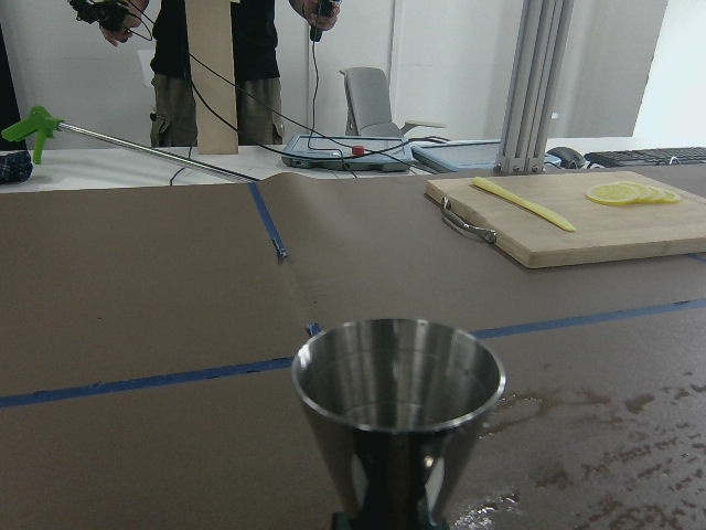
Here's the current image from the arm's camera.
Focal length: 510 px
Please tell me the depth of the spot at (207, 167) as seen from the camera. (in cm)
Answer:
95.7 cm.
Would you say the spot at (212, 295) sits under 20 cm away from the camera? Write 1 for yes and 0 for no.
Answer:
0
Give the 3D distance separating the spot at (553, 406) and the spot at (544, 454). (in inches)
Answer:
1.6 in.
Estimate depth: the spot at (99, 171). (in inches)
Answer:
41.7 in.
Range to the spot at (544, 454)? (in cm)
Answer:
26.6 cm.
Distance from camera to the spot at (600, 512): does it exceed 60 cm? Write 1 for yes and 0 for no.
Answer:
0
